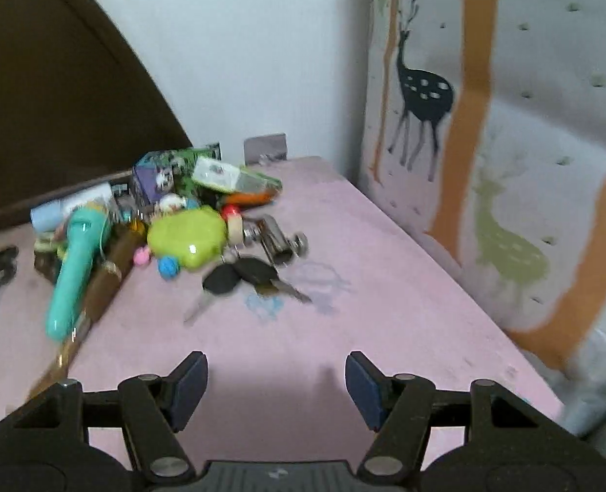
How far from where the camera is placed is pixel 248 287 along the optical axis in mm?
260

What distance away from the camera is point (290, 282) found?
0.266 m

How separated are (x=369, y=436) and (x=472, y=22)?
0.253 m

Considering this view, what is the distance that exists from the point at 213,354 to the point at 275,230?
12.0 cm

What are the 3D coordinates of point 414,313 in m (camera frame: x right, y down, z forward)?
(0.078, 0.046, 0.244)

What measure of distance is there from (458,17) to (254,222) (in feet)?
0.759

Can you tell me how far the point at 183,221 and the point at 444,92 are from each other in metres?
0.224

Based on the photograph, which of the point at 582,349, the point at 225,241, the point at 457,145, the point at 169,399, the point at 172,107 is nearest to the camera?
the point at 169,399

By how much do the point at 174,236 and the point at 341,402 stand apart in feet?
0.581

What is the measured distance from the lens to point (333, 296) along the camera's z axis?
0.839 ft

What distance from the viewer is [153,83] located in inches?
12.54

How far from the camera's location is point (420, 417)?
0.075 meters

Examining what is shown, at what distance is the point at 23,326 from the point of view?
213 mm

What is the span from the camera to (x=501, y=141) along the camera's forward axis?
0.201 m

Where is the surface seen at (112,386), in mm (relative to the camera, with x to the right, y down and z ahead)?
(-113, 83, 184)

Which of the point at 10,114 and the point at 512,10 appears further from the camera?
the point at 10,114

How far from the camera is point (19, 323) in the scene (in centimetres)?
21.5

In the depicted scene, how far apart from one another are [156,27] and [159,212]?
20.0 centimetres

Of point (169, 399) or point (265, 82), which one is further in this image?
point (265, 82)

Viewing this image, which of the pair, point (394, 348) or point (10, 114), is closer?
point (394, 348)

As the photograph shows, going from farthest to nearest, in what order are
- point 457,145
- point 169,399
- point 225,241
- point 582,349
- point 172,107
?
1. point 172,107
2. point 225,241
3. point 457,145
4. point 582,349
5. point 169,399

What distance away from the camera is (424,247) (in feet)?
1.013

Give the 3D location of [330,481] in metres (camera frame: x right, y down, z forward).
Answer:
(0.006, 0.041, 0.054)
